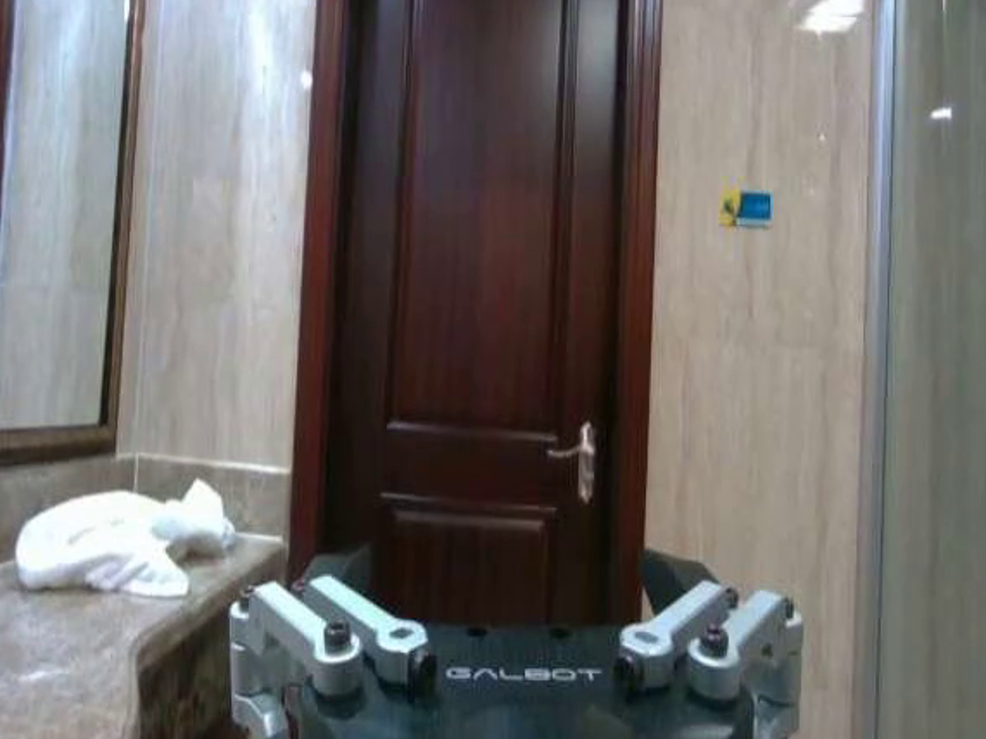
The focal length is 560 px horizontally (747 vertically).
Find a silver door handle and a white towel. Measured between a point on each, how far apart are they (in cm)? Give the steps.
Silver door handle: at (586, 448), depth ≈ 138.8 cm
White towel: at (118, 541), depth ≈ 94.4 cm
Offset across the image ≈ 87.7 cm
Depth offset = 138.8 − 94.4 = 44.4 cm
Distance = √(offset across the image² + depth offset²) = √(87.7² + 44.4²) = 98.3 cm
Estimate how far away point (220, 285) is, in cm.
134.4
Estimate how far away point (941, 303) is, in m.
1.149
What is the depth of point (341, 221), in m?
1.369
